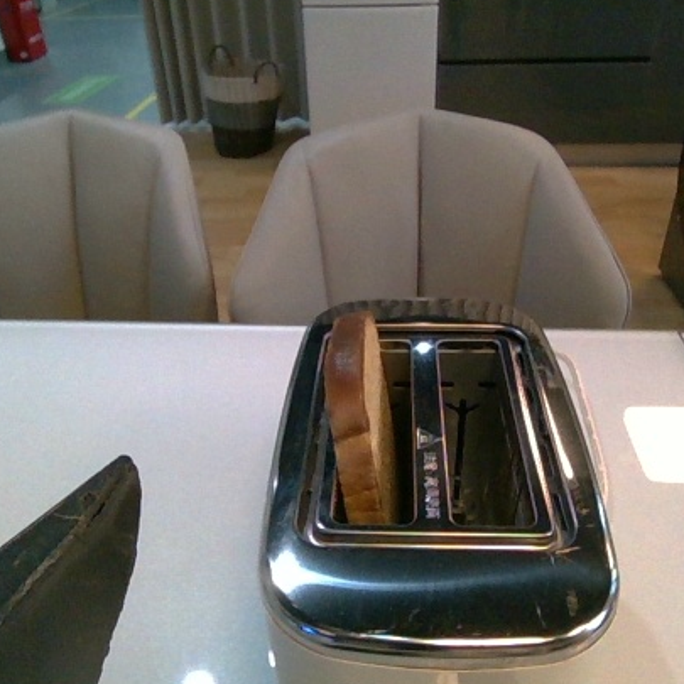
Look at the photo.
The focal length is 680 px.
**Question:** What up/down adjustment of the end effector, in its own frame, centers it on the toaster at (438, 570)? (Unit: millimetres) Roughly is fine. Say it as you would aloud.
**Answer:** Down by one hundred forty-eight millimetres

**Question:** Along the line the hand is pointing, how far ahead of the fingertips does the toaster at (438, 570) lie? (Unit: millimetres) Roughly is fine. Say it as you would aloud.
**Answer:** One hundred eleven millimetres

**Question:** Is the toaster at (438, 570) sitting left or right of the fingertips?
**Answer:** Right

